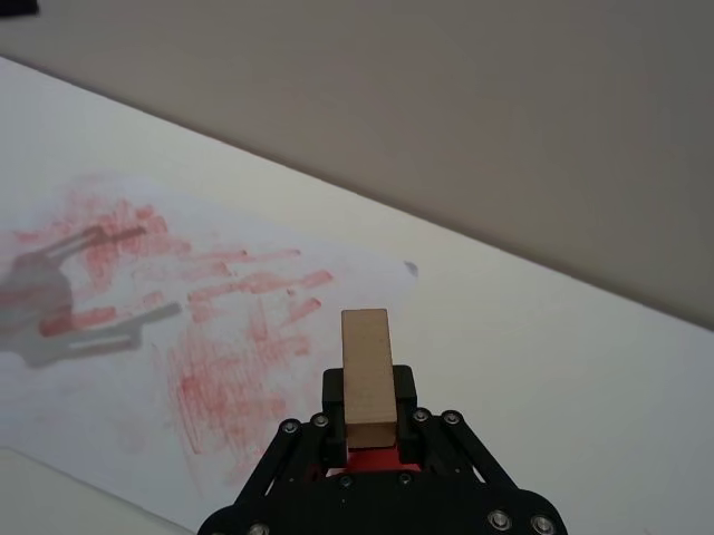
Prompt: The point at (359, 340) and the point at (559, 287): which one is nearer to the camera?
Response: point at (359, 340)

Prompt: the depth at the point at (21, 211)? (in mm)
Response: 324

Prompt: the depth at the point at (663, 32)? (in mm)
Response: 219

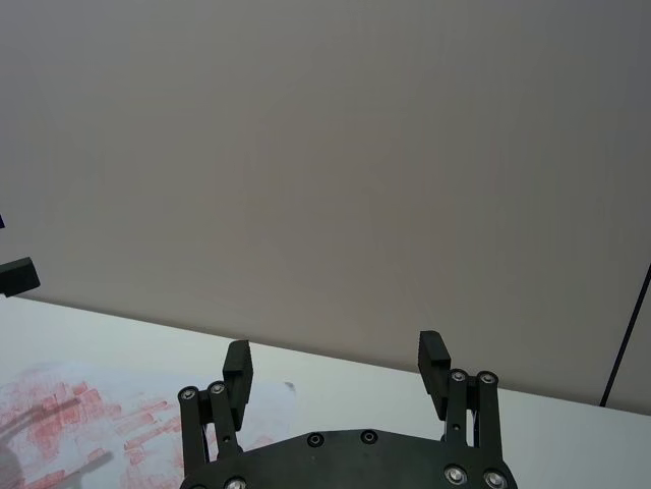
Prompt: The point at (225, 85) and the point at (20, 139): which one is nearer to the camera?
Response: point at (225, 85)

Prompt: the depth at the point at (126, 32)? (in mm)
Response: 375

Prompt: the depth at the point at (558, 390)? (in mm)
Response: 388

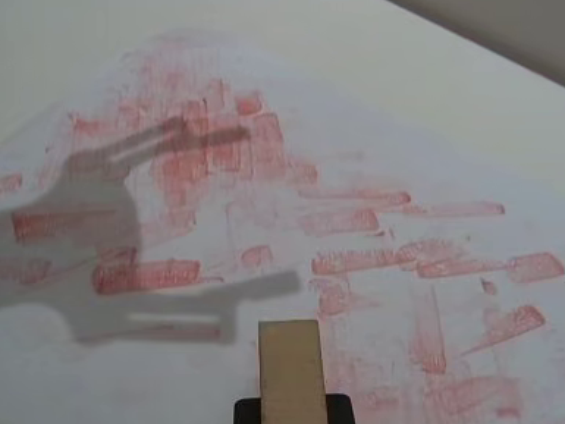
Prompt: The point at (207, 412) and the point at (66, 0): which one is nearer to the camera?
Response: point at (207, 412)

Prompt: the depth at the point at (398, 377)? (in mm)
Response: 195

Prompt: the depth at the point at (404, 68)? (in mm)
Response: 282

